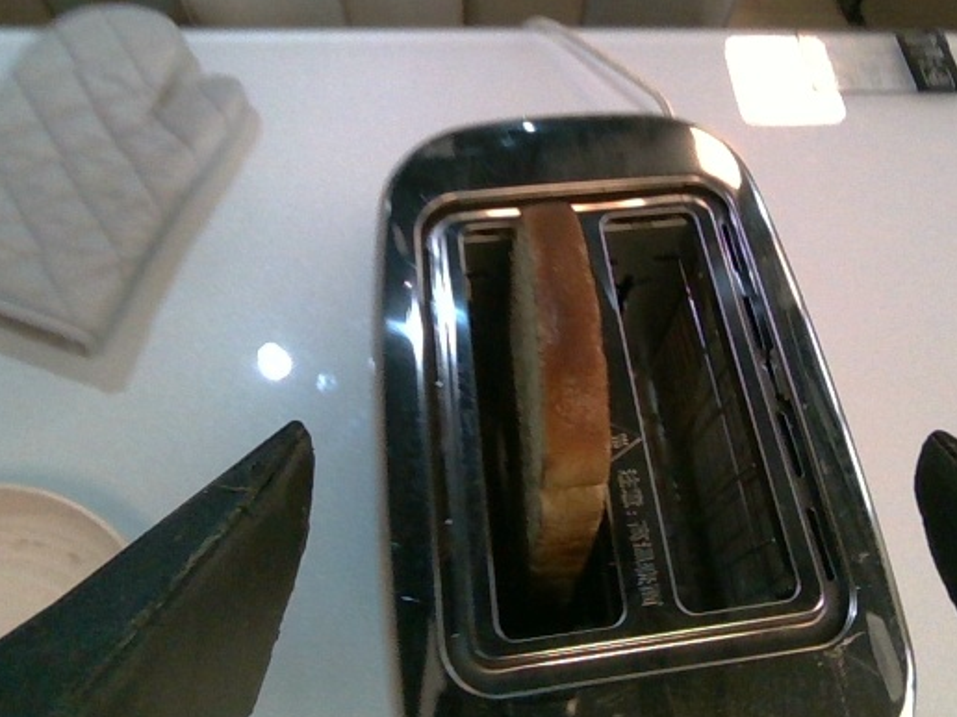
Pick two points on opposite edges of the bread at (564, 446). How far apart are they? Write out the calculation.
True span ≈ 12.4 cm
Edge pixels: (548, 202), (574, 583)
Apparent span = √((574 − 548)² + (583 − 202)²) = 382 px
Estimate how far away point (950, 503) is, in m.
0.093
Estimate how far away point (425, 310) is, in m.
0.263
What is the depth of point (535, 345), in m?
0.223
